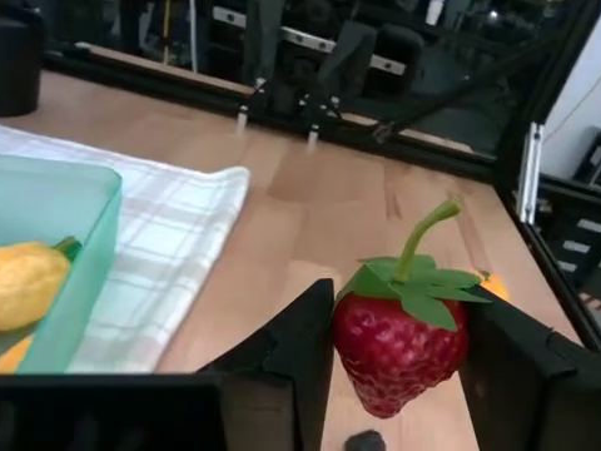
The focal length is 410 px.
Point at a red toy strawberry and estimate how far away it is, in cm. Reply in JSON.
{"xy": [400, 337], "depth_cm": 8.4}
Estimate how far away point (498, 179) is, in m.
0.652
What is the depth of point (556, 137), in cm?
304.7
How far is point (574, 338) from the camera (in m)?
0.379
